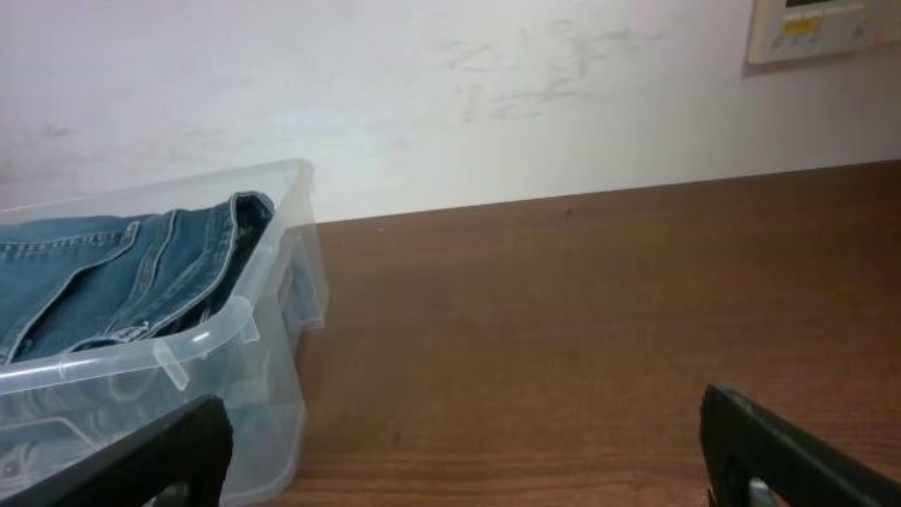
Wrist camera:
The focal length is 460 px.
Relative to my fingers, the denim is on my left.
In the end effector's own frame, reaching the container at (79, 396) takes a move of 18 cm left, 8 cm down and 9 cm forward.
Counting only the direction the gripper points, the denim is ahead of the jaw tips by 21 cm.
